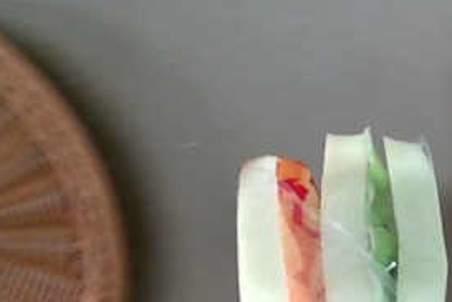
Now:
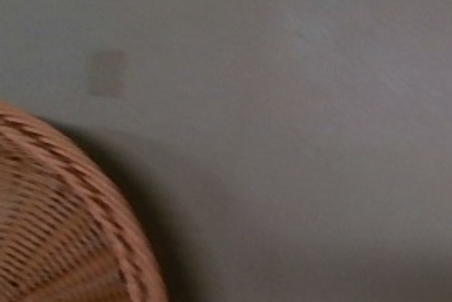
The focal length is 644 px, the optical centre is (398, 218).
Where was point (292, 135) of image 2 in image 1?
out of view
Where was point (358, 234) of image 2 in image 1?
[271, 42]
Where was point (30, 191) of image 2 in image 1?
out of view
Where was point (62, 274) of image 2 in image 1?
out of view
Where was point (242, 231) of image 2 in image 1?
[152, 70]
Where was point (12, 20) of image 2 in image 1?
out of view
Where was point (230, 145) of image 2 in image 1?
out of view
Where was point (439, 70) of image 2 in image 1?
out of view
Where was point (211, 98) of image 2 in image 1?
out of view
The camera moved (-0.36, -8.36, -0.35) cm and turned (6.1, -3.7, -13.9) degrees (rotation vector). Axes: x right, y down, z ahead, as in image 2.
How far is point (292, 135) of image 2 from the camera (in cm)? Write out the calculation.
In image 1: out of view, so can't triangulate
Depth by eye ≈ 39.0 cm
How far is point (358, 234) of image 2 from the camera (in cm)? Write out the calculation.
In image 1: (271, 42)
Lens distortion: small
Corrected for the turn = (271, 42) rotated by (-6.1, 3.7, 13.9) degrees = (352, 95)
Parallax in y = 95 - 234 = -139 px
Pixels from centre = 95 - 218 = -123 px
Depth = (focal length * move down - pixels from centre * move ahead) / parallax = (644 * (-8.36) - (-123) * (-0.35)) / (-139) = (-5383.84 - 43.05) / (-139) = -5426.89 / (-139) = 39.0 cm
